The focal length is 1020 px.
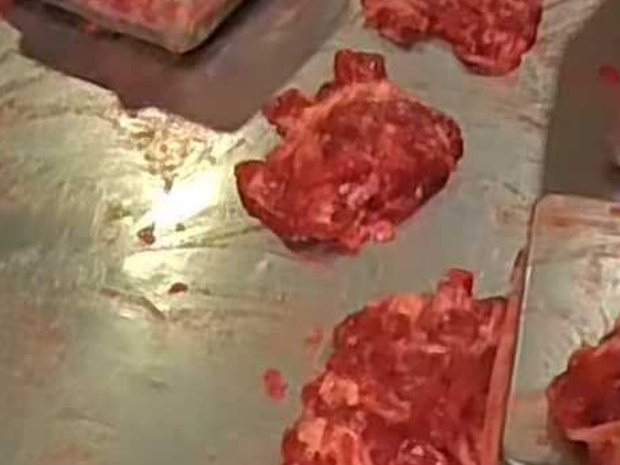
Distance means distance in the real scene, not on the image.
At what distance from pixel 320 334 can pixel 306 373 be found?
0.030 metres

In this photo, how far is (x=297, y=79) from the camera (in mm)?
850

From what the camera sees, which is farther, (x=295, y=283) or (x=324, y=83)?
(x=324, y=83)

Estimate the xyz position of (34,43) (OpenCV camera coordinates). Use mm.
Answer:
(-237, -162, 898)

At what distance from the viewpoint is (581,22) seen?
33.72 inches

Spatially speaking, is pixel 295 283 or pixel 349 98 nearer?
pixel 295 283

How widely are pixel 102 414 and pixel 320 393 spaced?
5.56 inches

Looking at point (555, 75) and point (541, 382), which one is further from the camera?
point (555, 75)

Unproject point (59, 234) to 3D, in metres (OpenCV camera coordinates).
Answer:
(-0.181, 0.002, 0.749)

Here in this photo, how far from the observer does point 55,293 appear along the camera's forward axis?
716 mm

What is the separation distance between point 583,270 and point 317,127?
27.4cm

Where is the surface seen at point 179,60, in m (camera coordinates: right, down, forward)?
(-0.110, -0.145, 0.877)

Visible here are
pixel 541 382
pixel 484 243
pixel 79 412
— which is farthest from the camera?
pixel 484 243

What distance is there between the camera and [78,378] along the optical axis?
0.674 metres

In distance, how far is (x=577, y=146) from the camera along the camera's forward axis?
2.532 ft

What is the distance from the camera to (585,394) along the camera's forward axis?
48.9cm

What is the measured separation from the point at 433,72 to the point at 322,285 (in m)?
0.236

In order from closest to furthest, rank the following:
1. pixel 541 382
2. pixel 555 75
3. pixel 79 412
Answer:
pixel 541 382, pixel 79 412, pixel 555 75

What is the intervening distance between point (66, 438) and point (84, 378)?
0.045 meters

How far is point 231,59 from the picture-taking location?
0.891 metres

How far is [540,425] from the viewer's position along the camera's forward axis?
0.500 meters

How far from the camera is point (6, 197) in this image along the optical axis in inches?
30.51

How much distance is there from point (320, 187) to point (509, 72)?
0.207m
